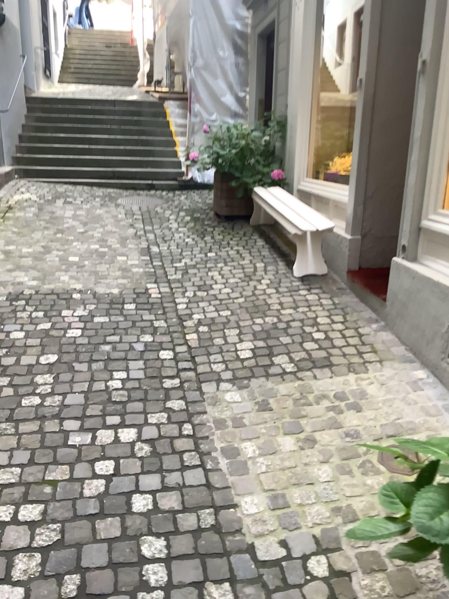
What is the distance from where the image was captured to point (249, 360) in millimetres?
3033

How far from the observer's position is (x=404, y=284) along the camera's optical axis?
3.08 m

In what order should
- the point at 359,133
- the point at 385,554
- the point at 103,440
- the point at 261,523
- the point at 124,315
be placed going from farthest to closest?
the point at 359,133, the point at 124,315, the point at 103,440, the point at 261,523, the point at 385,554

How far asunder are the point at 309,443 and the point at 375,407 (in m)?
0.45

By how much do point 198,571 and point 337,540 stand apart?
52cm

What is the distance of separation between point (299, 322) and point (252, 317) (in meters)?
0.33

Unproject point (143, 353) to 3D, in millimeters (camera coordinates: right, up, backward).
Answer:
(-497, -330, -3088)

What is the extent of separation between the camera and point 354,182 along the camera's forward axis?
158 inches

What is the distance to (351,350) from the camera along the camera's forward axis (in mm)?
3085

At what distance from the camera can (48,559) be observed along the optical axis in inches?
67.1

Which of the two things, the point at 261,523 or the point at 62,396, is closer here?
the point at 261,523

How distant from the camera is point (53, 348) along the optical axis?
3.05 m

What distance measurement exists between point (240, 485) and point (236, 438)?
1.00 feet

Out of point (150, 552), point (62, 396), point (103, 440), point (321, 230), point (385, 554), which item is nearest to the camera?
point (385, 554)

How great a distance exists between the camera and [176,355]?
3087 mm

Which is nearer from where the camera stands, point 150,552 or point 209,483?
point 150,552

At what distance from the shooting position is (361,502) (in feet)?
6.57

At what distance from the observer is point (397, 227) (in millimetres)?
3932

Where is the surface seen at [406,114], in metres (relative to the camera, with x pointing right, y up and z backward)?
(1.38, 1.41, -3.80)

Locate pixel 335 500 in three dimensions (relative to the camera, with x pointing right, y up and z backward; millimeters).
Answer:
(441, -799, -2015)

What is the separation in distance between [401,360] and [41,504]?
208 cm

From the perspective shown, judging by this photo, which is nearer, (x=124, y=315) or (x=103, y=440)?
(x=103, y=440)

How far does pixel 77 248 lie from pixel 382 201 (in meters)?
2.85
